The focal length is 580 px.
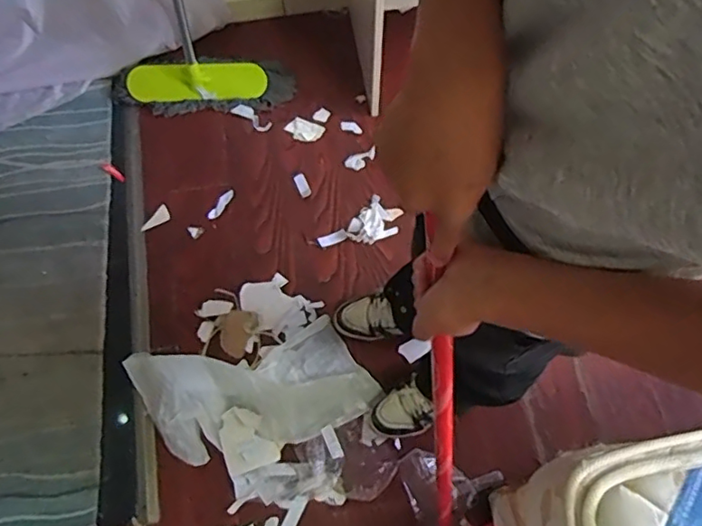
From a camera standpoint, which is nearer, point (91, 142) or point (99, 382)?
point (99, 382)

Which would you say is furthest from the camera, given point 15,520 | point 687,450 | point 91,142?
point 91,142

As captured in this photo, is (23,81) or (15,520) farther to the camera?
(23,81)

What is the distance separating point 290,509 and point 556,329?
93.7cm

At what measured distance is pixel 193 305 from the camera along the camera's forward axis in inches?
53.02

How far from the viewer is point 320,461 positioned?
1206 mm

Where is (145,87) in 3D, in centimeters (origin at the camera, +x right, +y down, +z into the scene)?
(-53.7, -45.9, 150.3)

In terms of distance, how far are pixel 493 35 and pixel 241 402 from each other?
3.467 ft

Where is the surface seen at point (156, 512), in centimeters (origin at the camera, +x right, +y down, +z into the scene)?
(-39.4, 50.8, 117.1)

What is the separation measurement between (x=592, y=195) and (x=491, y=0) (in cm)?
12.7

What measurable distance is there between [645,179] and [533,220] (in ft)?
0.462

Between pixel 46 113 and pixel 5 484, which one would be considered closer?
pixel 5 484

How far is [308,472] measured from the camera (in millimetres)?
1198

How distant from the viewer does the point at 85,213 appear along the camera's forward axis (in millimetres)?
1428

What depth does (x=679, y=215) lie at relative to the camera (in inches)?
10.16

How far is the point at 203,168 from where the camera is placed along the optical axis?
148.0cm

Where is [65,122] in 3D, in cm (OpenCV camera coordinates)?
(-76.1, -37.5, 153.6)

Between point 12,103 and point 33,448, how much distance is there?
923 mm

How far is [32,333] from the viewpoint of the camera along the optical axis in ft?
4.310

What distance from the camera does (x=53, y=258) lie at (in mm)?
1376

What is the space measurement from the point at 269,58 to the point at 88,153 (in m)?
0.547

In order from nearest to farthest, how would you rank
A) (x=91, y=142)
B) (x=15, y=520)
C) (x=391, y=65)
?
(x=15, y=520) → (x=391, y=65) → (x=91, y=142)

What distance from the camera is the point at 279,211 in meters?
1.444
